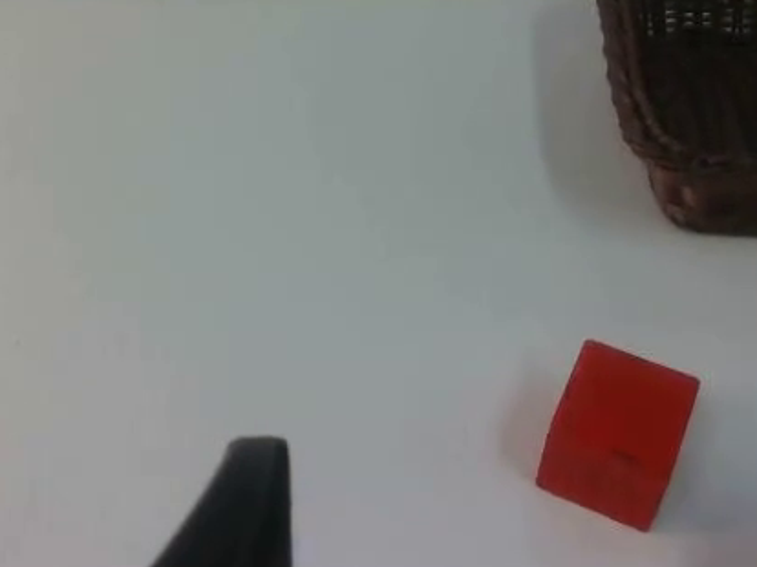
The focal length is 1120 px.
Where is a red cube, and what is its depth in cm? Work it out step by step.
Position in the image: (622, 414)
Edge pixels: (590, 507), (643, 361)
Apparent span = √((643 - 590)² + (507 - 361)²) = 155 px
Physical span ≈ 6.5 cm
Depth = focal length · physical span / apparent span = 1120 · 6.5 / 155 = 47.0 cm
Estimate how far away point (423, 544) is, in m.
0.465
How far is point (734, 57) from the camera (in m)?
0.652
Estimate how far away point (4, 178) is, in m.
0.611
